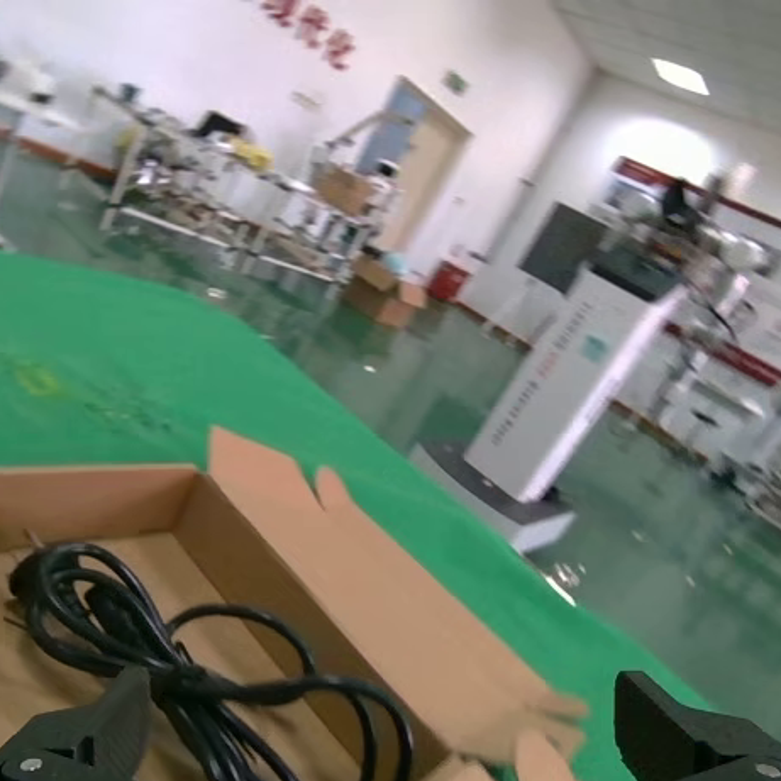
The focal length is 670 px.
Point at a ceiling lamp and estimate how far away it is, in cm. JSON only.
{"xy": [680, 75], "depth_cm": 584.7}
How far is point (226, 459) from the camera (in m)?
0.485
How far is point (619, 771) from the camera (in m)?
0.474
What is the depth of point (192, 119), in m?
4.855
